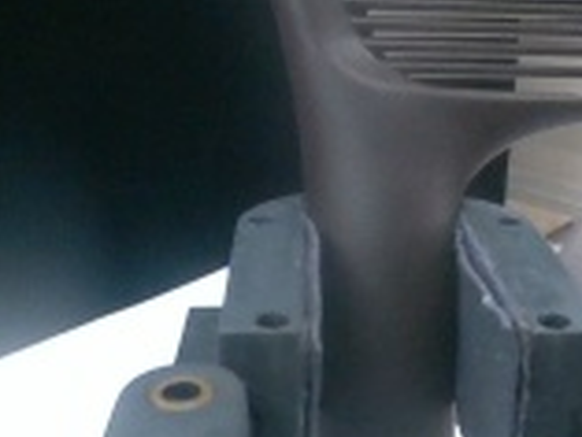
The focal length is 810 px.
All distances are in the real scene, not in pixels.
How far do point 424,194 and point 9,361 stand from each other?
42.7 cm

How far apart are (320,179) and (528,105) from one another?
0.025m

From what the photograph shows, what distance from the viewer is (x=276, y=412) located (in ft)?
0.246

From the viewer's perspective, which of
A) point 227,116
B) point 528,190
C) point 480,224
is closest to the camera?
point 480,224

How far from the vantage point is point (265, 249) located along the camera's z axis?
0.303ft

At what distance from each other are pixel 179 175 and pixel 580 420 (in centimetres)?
120.7

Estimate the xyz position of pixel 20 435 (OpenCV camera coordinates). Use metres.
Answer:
(-0.134, 0.108, 0.402)

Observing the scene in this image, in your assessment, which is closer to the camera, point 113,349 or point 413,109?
point 413,109

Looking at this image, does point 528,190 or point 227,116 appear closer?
point 227,116

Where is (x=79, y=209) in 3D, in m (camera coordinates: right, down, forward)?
(-0.310, -0.014, 1.194)

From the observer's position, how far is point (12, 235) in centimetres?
115.5

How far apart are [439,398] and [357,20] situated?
0.044 meters

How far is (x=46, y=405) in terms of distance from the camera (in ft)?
1.387

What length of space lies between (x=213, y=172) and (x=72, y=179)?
22.4 cm

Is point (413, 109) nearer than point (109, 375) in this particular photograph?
Yes

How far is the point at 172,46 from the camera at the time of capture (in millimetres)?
1210

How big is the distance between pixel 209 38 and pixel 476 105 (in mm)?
1190

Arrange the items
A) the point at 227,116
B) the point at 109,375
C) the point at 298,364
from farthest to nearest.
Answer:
the point at 227,116 → the point at 109,375 → the point at 298,364

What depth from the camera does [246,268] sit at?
0.287 ft

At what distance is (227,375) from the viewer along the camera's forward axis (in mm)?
72

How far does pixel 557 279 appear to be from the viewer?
84 mm

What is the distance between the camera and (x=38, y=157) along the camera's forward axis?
45.23 inches

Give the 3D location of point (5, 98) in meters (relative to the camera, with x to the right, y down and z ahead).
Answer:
(-0.390, -0.165, 1.108)
